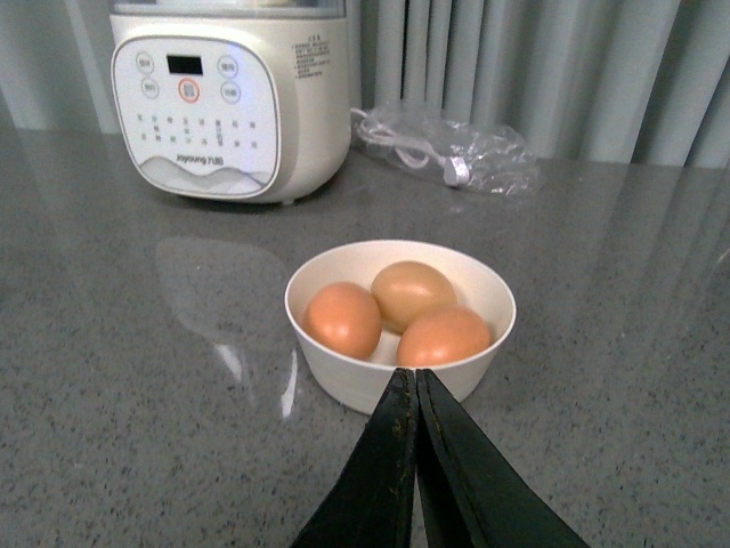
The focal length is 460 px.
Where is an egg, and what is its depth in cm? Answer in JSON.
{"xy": [449, 333], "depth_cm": 21.5}
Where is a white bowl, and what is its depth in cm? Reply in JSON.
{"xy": [354, 381], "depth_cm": 20.3}
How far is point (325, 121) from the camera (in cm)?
42.1
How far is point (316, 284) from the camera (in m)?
0.260
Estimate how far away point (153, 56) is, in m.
0.359
